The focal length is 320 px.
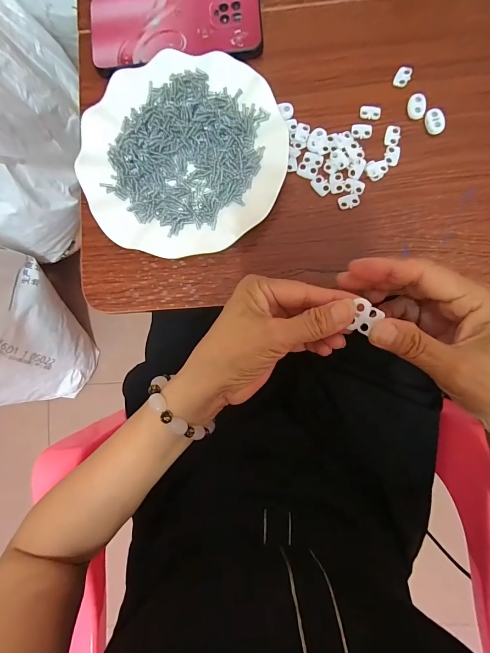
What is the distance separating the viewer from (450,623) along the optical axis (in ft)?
1.616

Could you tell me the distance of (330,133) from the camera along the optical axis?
0.301 m

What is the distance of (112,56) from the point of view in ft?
1.019

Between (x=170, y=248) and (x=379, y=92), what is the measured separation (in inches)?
9.61

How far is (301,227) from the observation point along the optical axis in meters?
0.302

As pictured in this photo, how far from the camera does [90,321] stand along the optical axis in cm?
81.2

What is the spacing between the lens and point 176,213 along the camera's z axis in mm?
297

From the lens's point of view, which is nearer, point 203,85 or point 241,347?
point 241,347

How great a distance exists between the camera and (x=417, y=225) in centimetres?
29.0

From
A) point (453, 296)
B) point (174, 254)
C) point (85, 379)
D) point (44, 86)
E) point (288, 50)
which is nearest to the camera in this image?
point (453, 296)

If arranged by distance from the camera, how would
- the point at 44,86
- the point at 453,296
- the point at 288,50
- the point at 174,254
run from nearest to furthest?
the point at 453,296, the point at 174,254, the point at 288,50, the point at 44,86

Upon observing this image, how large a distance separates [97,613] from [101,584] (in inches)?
0.96

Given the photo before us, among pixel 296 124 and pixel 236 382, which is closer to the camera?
pixel 236 382

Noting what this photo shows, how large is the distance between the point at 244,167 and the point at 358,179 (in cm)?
10.6

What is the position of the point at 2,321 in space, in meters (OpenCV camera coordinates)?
(-0.461, -0.009, 0.609)

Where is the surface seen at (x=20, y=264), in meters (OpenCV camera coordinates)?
(-0.443, -0.122, 0.632)

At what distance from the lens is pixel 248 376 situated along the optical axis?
0.206 metres

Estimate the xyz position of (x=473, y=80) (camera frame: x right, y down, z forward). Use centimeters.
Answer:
(21.0, -22.7, 29.6)

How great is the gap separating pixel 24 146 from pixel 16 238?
191 millimetres

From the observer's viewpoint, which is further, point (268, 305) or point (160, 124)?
point (160, 124)

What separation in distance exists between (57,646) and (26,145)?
0.631m

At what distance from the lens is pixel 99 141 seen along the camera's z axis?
29.6cm

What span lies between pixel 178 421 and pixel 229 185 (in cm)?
21.1
